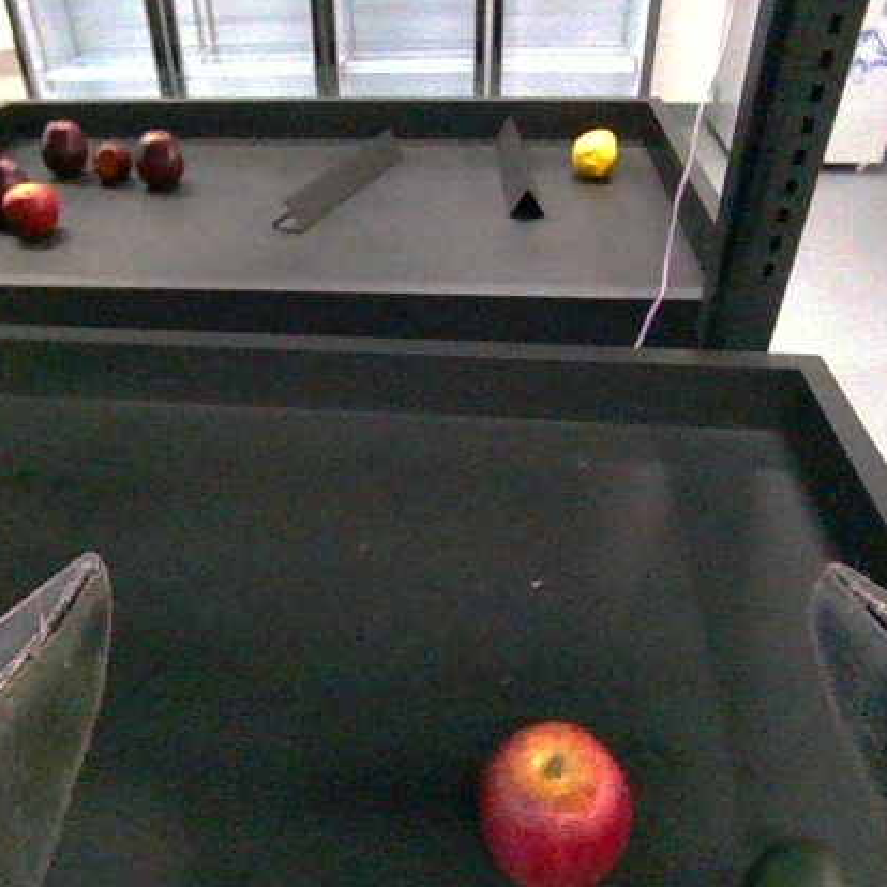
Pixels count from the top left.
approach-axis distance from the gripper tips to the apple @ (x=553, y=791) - 19.7 centimeters
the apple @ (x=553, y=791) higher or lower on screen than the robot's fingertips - lower
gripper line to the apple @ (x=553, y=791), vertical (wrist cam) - 31.7 centimeters down
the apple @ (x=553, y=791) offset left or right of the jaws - 7.4 centimeters to the right
